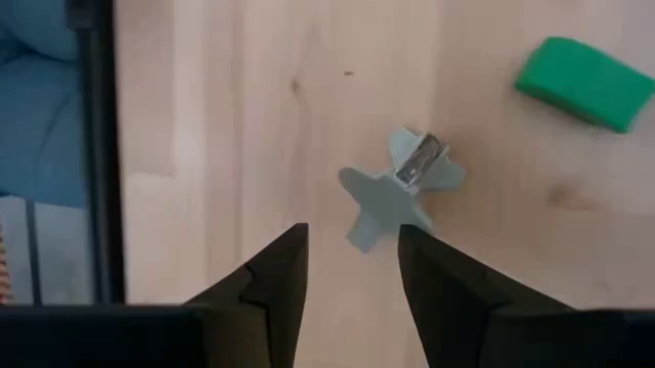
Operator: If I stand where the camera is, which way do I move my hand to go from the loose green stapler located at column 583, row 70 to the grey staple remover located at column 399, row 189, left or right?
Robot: left
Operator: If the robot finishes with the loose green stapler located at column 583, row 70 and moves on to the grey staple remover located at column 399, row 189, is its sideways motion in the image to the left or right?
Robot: left
